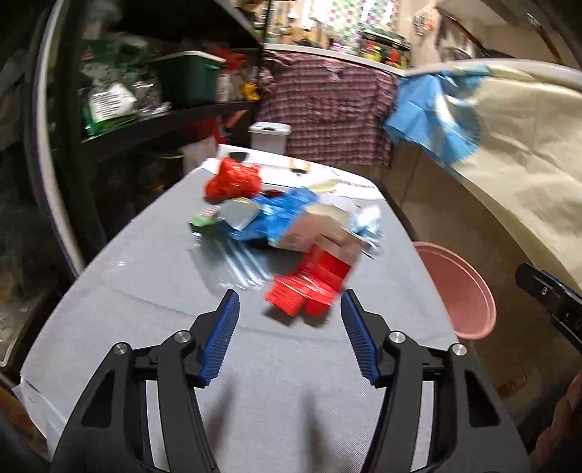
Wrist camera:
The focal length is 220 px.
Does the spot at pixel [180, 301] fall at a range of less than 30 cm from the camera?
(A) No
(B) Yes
B
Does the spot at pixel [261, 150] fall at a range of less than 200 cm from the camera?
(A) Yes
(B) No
A
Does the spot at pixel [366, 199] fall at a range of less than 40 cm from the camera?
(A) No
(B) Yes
A
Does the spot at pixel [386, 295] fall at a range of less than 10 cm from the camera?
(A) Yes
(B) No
B
